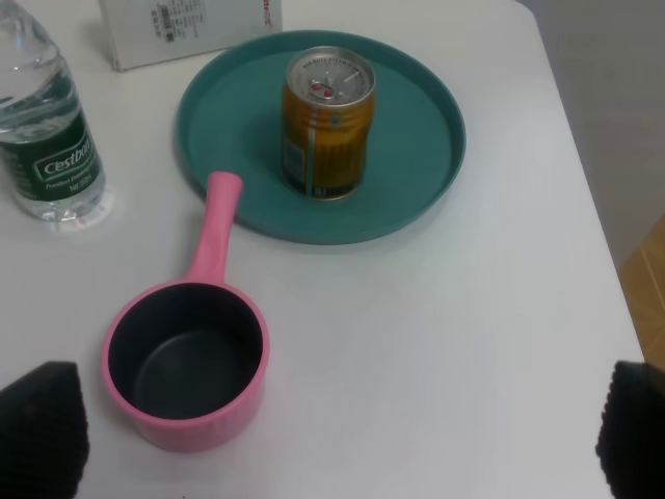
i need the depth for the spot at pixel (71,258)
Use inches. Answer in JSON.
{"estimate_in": 16.8}

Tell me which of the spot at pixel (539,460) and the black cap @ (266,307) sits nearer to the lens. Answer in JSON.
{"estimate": null}

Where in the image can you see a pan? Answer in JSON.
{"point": [188, 364]}

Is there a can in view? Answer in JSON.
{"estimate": true}

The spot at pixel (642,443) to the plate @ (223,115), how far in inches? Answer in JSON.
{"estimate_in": 17.7}

